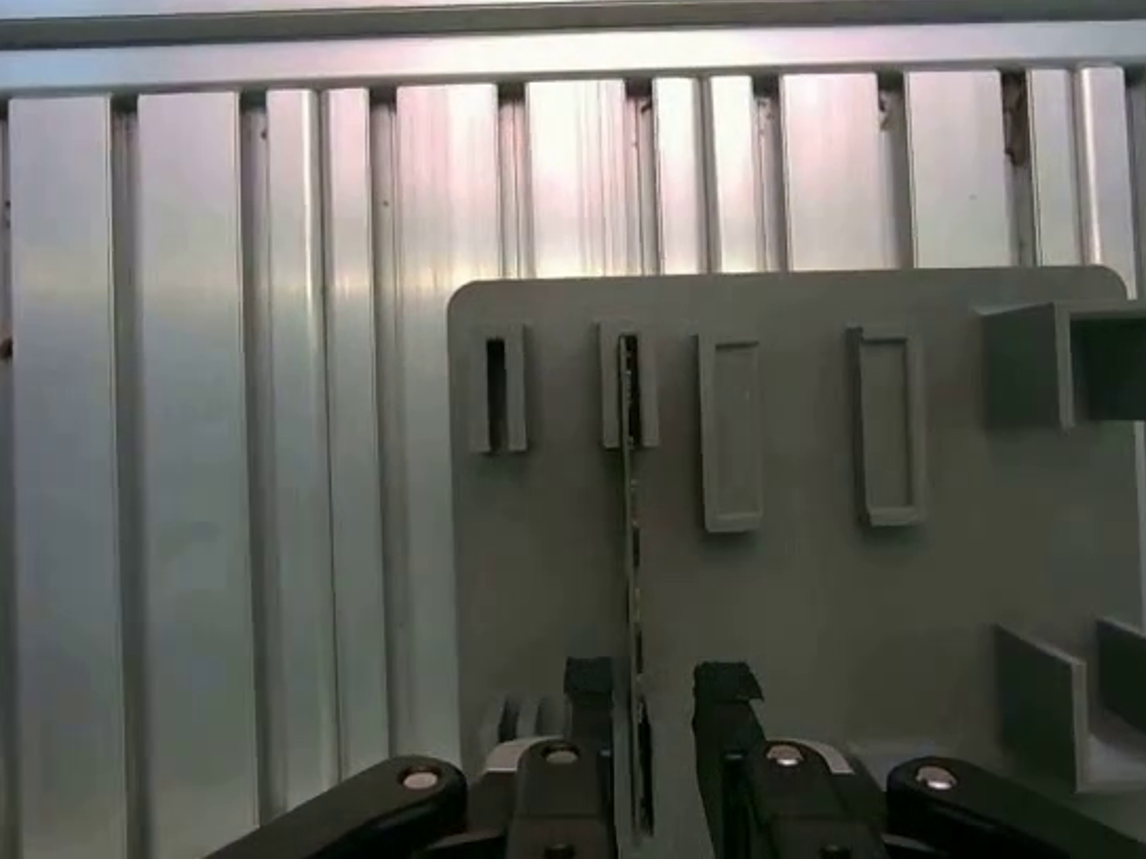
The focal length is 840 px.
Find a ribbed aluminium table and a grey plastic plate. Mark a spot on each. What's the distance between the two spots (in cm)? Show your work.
Ribbed aluminium table: pixel (178, 372), depth ≈ 25.4 cm
Grey plastic plate: pixel (809, 608), depth ≈ 24.7 cm
Difference across the image ≈ 20.3 cm
Depth difference = 25.4 - 24.7 = 0.7 cm
Total distance = sqrt(difference across the image^2 + depth difference^2) = sqrt(20.3^2 + 0.7^2) = 20.3 cm
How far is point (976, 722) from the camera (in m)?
0.25
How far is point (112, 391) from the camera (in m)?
0.25
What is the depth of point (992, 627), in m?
0.25
